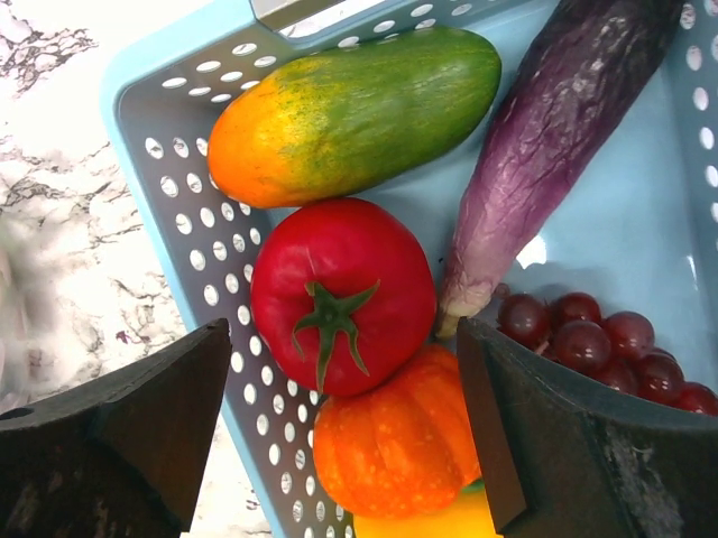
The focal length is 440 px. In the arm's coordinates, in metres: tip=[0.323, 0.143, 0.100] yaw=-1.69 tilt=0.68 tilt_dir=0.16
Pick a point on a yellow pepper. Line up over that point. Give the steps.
Yellow pepper: pixel (467, 518)
Going straight down, the gripper lands at: (357, 313)
Gap right in the image ≈ 0.044 m
Gap up in the image ≈ -0.100 m
Image right, in the arm's axes = (cos(yaw), sin(yaw)) = (cos(-1.69), sin(-1.69)) = (-0.119, -0.993)
Image up, in the arm's axes = (-sin(yaw), cos(yaw)) = (0.993, -0.119)
Move = gap right × image right + gap up × image up = 0.044 × (-0.119, -0.993) + (-0.100) × (0.993, -0.119) = (-0.105, -0.032) m
Target = tip + move = (0.323, 0.143) + (-0.105, -0.032) = (0.218, 0.111) m
Distance to move = √((-0.105)² + (-0.032)²) = 0.110 m
Lined up to begin with (within 0.02 m)? 0.110 ≥ 0.02, so no
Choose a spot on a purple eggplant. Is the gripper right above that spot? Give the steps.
Purple eggplant: pixel (597, 53)
Going straight down, the gripper lands at: (357, 313)
Gap right in the image ≈ 0.081 m
Gap up in the image ≈ 0.090 m
Image right, in the arm's axes = (cos(yaw), sin(yaw)) = (cos(-1.69), sin(-1.69)) = (-0.119, -0.993)
Image up, in the arm's axes = (-sin(yaw), cos(yaw)) = (0.993, -0.119)
Move = gap right × image right + gap up × image up = 0.081 × (-0.119, -0.993) + 0.090 × (0.993, -0.119) = (0.080, -0.091) m
Target = tip + move = (0.323, 0.143) + (0.080, -0.091) = (0.403, 0.052) m
Distance to move = √(0.080² + (-0.091)²) = 0.121 m
Lined up (within 0.02 m)? 0.121 ≥ 0.02, so no
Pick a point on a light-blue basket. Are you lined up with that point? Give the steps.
Light-blue basket: pixel (629, 240)
Going straight down, the gripper lands at: (357, 313)
Gap right in the image ≈ 0.112 m
Gap up in the image ≈ 0.020 m
Image right, in the arm's axes = (cos(yaw), sin(yaw)) = (cos(-1.69), sin(-1.69)) = (-0.119, -0.993)
Image up, in the arm's axes = (-sin(yaw), cos(yaw)) = (0.993, -0.119)
Move = gap right × image right + gap up × image up = 0.112 × (-0.119, -0.993) + 0.020 × (0.993, -0.119) = (0.007, -0.114) m
Target = tip + move = (0.323, 0.143) + (0.007, -0.114) = (0.330, 0.029) m
Distance to move = √(0.007² + (-0.114)²) = 0.114 m
Lined up (within 0.02 m)? 0.114 ≥ 0.02, so no
